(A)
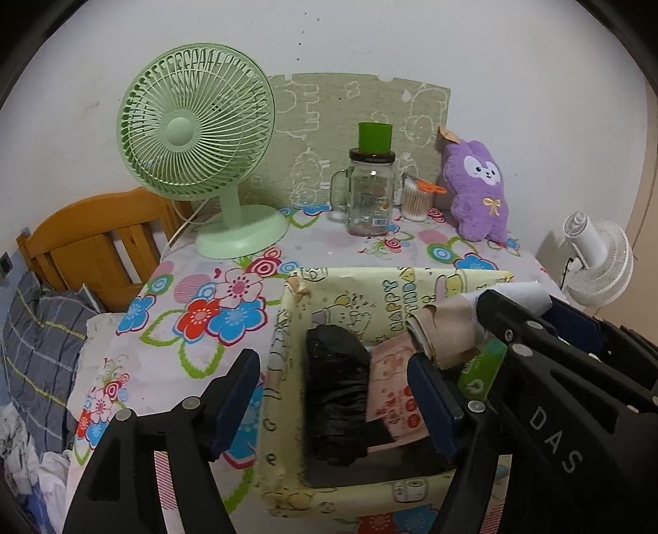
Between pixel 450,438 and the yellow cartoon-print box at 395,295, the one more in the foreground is pixel 450,438.
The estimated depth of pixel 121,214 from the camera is 445 mm.
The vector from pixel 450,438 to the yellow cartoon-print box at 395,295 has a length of 140 mm.
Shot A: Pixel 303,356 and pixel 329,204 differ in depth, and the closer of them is pixel 303,356.
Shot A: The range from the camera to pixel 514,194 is 511 mm.
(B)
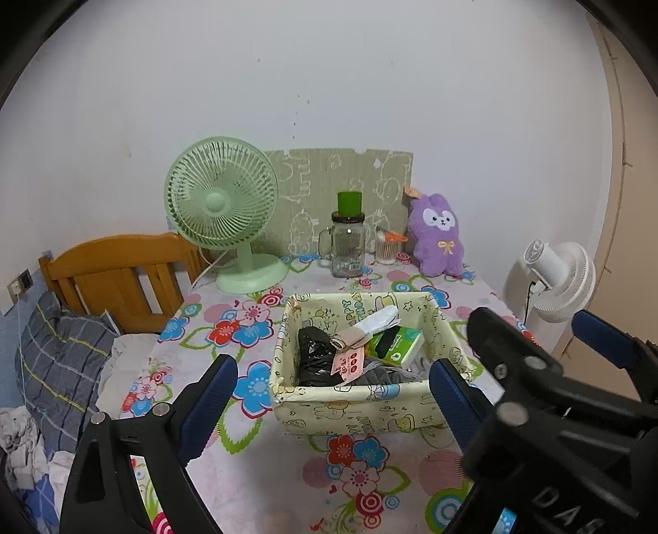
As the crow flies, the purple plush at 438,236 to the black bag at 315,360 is 436 mm.
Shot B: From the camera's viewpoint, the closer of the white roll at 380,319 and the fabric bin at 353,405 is the fabric bin.
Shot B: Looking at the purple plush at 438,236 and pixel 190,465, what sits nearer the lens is pixel 190,465.
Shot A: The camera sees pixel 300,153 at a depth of 455 mm.
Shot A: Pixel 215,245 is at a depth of 384 mm.
